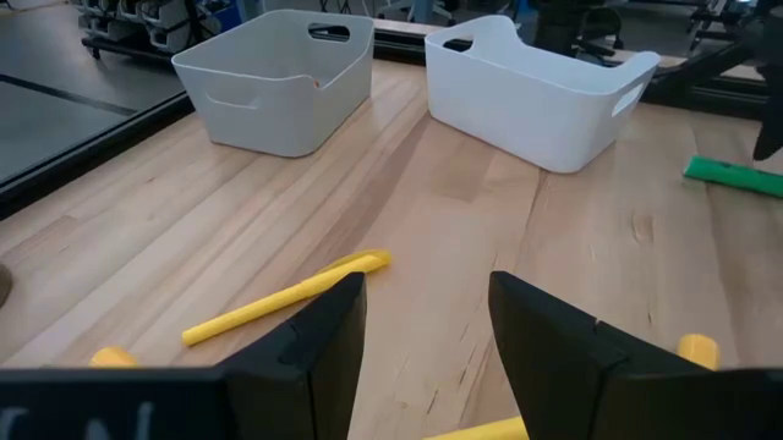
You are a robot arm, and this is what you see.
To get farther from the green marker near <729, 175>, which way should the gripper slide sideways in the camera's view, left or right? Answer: Left
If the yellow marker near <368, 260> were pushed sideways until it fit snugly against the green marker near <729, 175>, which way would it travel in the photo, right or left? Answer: Right
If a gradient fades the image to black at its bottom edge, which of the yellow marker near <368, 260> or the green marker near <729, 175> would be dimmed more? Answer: The yellow marker
